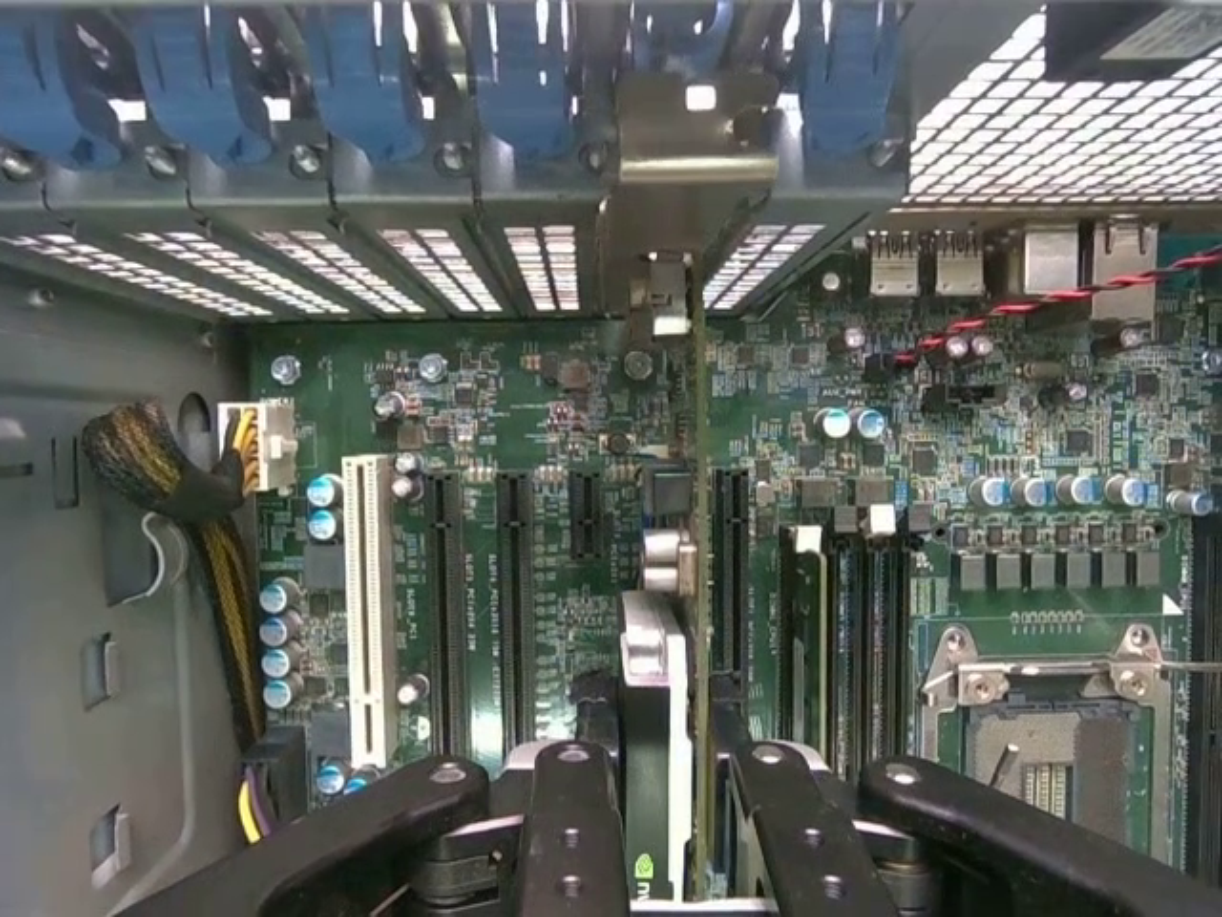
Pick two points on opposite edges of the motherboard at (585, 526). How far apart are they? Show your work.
True size ≈ 27.8 cm
Endpoints: (256, 504), (1192, 569)
Apparent size = √((1192 - 256)² + (569 - 504)²) = 938 px
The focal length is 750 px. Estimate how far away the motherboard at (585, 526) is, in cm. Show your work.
Depth = focal length · true size / apparent size = 750 · 27.8 / 938 = 22.2 cm
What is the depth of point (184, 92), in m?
0.091
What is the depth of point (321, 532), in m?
0.209
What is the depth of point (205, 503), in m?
0.158
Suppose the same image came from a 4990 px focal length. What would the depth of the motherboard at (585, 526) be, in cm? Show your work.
Depth = focal length · true size / apparent size = 4990 · 27.8 / 938 = 147.9 cm
